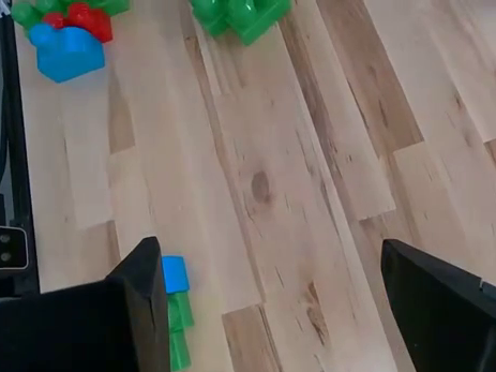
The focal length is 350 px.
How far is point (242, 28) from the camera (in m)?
0.337
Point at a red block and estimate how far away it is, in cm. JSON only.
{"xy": [88, 17], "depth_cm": 37.6}
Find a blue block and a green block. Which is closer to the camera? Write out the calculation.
Blue block: pixel (69, 48), depth: about 36.4 cm
Green block: pixel (181, 362), depth: about 29.3 cm
Depths: 29.3 < 36.4
Closer to the camera: green block
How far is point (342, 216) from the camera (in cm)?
30.8
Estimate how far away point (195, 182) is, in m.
0.343
